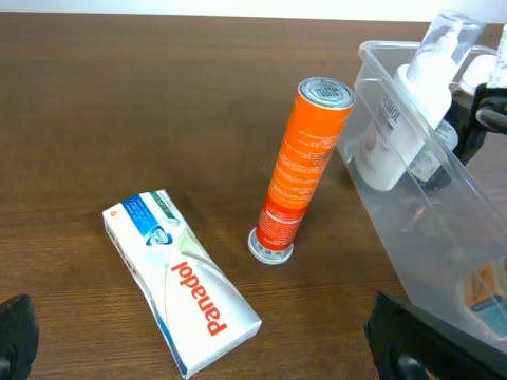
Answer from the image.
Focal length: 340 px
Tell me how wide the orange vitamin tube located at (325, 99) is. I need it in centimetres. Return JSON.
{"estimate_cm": 2.6}
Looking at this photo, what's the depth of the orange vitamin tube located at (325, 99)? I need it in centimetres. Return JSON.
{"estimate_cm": 16.0}
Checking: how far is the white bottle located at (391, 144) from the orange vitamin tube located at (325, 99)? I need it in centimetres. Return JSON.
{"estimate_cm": 15.0}
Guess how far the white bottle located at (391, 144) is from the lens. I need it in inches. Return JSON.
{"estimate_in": 10.9}
